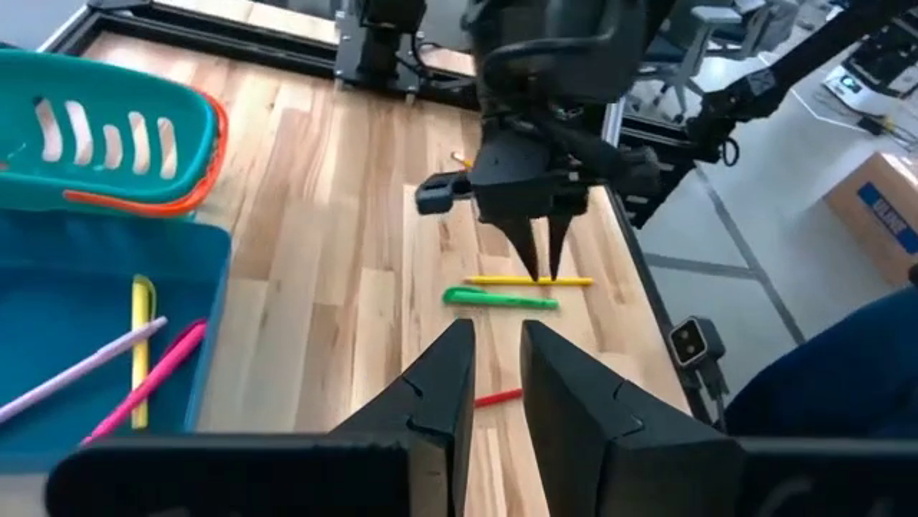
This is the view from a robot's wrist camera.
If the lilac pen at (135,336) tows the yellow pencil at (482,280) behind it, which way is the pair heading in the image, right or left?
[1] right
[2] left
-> 2
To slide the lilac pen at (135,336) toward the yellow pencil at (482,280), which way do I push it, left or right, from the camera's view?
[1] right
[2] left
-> 1
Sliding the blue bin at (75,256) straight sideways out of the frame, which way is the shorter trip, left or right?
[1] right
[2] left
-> 2
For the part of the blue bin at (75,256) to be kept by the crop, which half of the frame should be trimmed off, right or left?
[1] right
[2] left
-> 1
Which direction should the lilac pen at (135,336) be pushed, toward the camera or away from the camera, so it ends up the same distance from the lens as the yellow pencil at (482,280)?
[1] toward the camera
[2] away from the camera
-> 2
